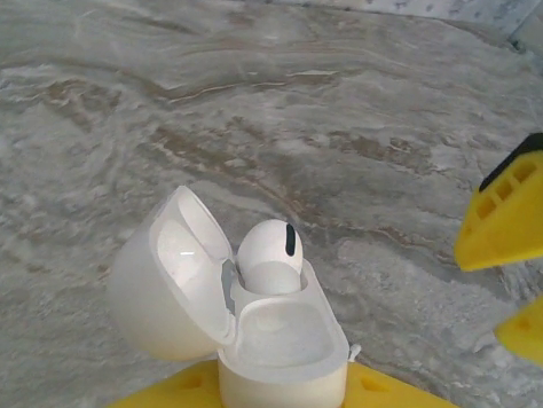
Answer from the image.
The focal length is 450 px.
Q1. Give me the range from the camera to the open white charging case seen at 285,338. I need it in mm. Digits only.
A1. 73

Q2. What's the extra depth of pixel 541,319 beyond pixel 150,391? I need it in mm. Digits only.
A2. 91

Q3. Out of pixel 289,204 and pixel 404,186, which is closer in?
A3. pixel 289,204

